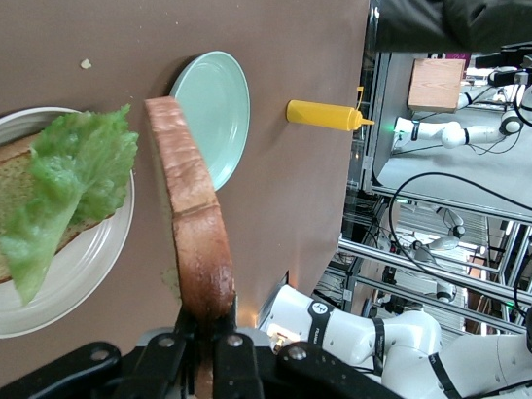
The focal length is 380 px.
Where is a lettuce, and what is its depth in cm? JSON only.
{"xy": [84, 153], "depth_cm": 32.1}
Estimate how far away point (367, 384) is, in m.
0.095
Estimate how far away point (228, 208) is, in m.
0.667
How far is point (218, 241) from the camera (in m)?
0.139
